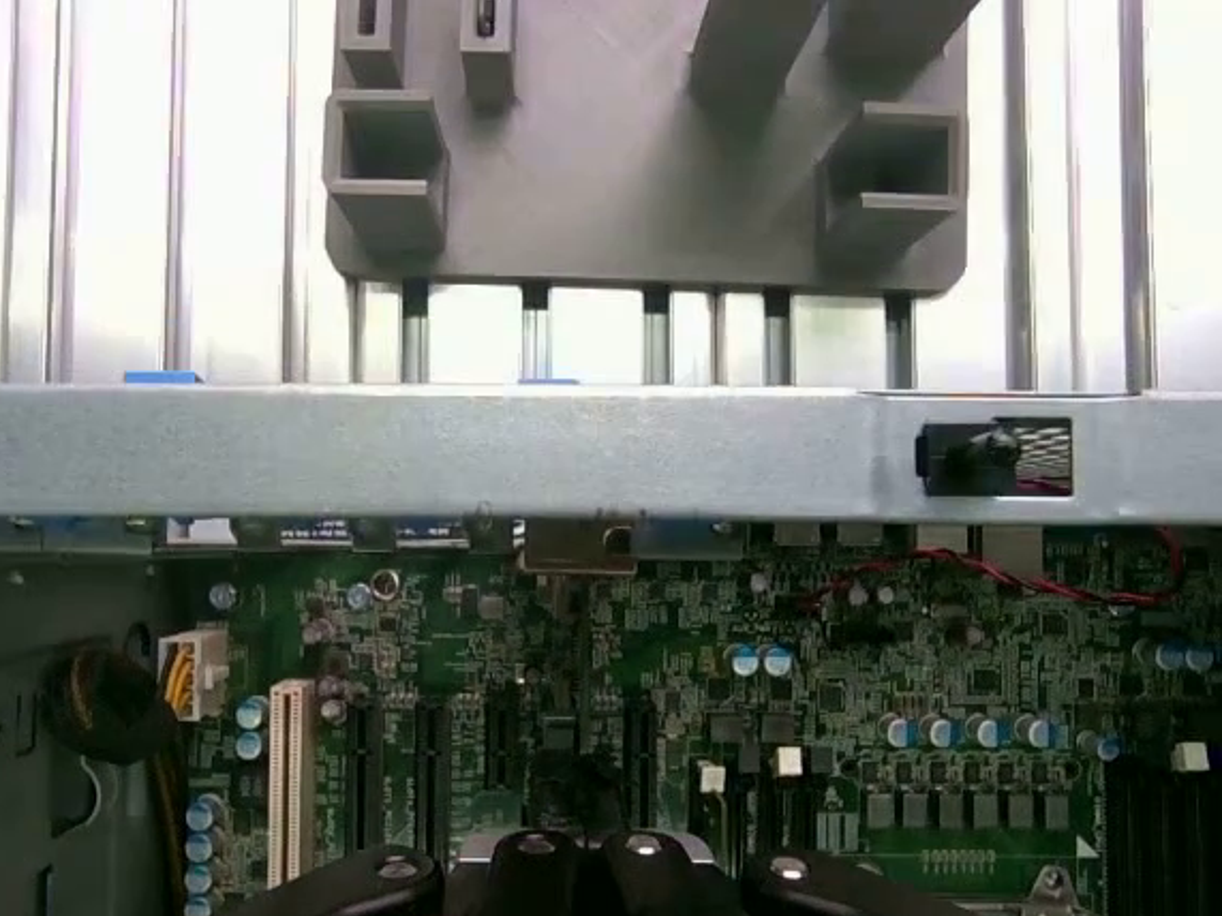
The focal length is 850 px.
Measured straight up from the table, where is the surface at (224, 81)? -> 0.0 cm
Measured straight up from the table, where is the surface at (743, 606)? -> 2.1 cm
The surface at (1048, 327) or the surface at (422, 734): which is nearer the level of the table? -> the surface at (1048, 327)
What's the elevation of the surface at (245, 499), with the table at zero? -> 17.0 cm
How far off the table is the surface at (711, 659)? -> 2.1 cm
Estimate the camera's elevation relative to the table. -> 27.5 cm
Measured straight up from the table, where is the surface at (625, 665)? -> 2.1 cm
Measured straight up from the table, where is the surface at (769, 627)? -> 2.1 cm
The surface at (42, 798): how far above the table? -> 7.9 cm
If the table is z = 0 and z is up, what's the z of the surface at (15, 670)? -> 9.1 cm
